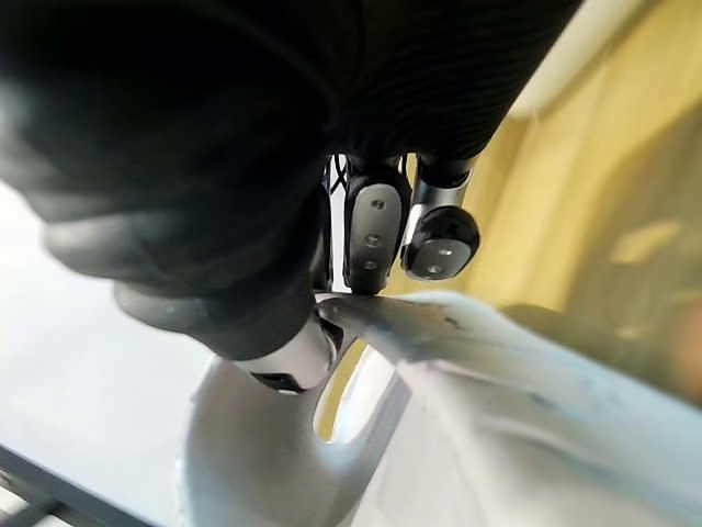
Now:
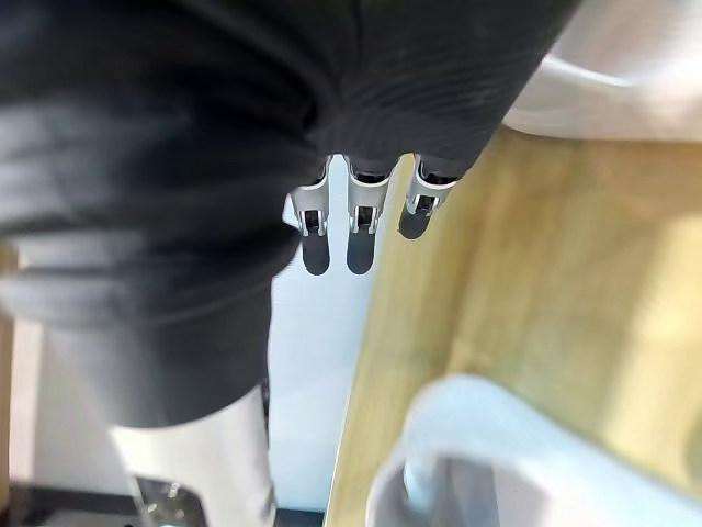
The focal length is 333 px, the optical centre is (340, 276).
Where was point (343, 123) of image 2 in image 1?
on the gripper
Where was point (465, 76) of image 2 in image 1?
on the gripper
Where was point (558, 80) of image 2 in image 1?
out of view
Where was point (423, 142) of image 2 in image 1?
on the gripper
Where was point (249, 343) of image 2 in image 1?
on the gripper
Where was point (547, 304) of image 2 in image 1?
out of view
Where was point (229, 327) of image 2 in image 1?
on the gripper
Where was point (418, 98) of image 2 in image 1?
on the gripper
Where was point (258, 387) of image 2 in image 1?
on the gripper
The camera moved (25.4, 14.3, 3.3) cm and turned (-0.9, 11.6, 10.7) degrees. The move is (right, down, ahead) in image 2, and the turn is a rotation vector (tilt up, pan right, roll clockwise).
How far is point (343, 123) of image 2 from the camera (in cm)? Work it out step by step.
In image 1: it moves with the camera, so can't triangulate
Depth ≈ 6.4 cm
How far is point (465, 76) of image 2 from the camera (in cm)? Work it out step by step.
In image 1: it moves with the camera, so can't triangulate
Depth ≈ 5.6 cm
